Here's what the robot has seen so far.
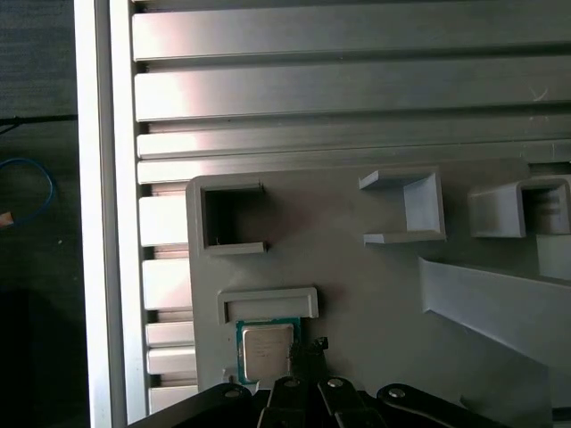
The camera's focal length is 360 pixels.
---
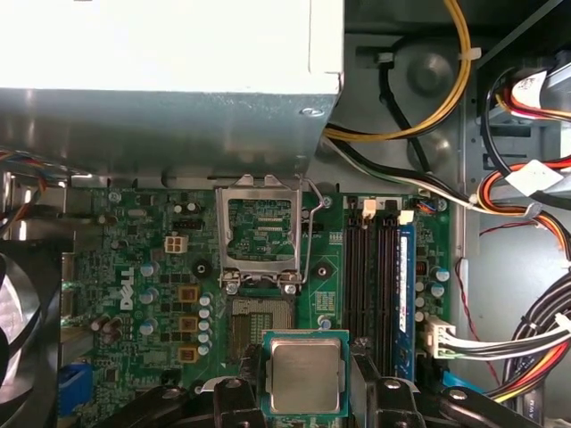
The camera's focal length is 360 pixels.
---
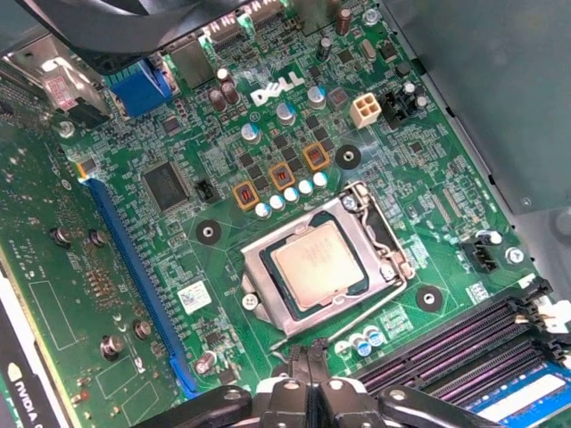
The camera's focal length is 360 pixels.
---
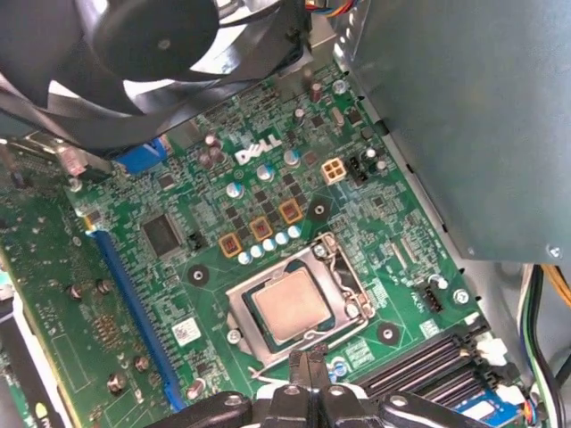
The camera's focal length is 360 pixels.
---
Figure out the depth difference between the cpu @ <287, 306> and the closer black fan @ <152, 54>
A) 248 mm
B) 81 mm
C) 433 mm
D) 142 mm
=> B
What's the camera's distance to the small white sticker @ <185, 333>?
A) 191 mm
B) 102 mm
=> A
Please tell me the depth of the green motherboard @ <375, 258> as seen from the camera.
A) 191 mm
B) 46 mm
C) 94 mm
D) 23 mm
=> A
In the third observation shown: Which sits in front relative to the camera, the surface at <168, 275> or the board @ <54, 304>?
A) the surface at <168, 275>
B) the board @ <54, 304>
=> B
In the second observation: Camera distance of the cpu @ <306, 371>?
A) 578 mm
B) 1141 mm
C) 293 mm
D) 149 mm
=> D
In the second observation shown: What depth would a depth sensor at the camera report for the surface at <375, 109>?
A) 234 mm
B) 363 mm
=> A
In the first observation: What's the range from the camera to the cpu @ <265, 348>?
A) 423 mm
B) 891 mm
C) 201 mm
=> C
